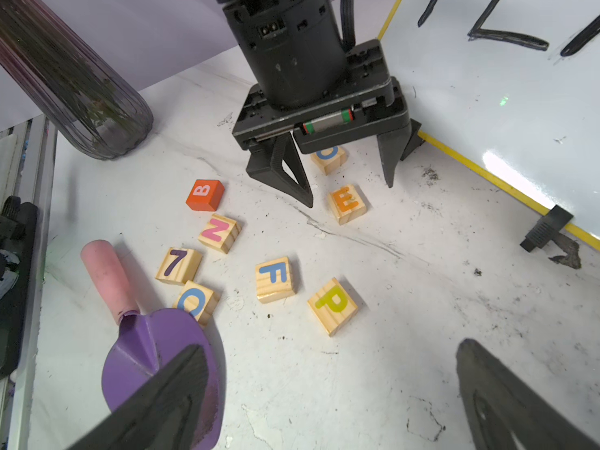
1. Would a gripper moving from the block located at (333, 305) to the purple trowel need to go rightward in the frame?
No.
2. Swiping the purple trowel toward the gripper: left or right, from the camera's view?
Right.
